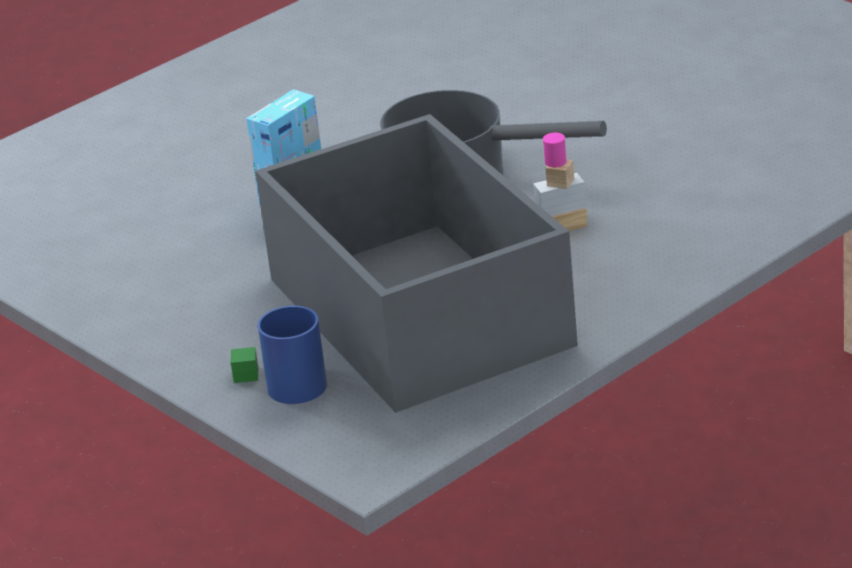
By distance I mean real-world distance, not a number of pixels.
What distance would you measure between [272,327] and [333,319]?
92mm

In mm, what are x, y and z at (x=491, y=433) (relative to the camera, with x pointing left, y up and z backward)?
(-79, -181, -3028)

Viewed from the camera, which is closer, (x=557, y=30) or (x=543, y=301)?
(x=543, y=301)

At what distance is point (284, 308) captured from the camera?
10.278 ft

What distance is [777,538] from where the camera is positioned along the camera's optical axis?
4.291 metres

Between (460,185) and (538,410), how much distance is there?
400 millimetres

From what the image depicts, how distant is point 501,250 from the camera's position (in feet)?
10.039

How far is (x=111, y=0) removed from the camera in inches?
252.92

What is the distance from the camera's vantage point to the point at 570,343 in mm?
3166

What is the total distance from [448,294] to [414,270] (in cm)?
32.5

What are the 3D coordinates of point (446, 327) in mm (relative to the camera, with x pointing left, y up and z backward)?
(-26, -53, -3062)

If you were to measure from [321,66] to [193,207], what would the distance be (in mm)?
448

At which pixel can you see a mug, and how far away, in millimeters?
(292, 354), 3083 millimeters

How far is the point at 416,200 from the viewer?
11.217 ft

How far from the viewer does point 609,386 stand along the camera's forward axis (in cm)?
472.8

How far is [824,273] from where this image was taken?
16.384ft

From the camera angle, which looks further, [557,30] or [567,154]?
[557,30]

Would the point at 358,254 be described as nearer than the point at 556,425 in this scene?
Yes
